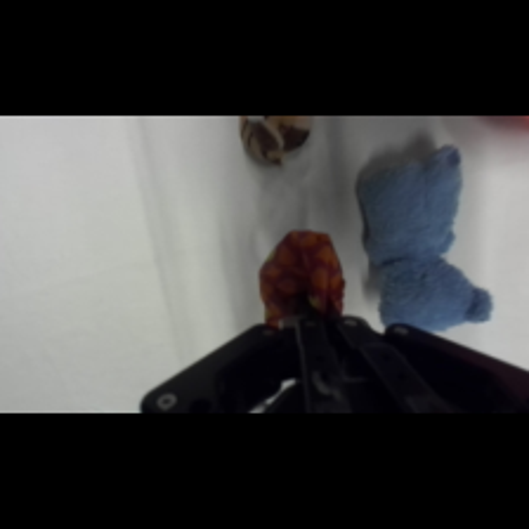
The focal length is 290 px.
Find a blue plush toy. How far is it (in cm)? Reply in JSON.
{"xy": [409, 211], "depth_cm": 22.5}
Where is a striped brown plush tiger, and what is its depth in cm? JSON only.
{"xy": [268, 138], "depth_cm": 21.4}
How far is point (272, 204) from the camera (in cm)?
28.2
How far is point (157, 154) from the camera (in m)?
0.276
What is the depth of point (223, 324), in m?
0.320
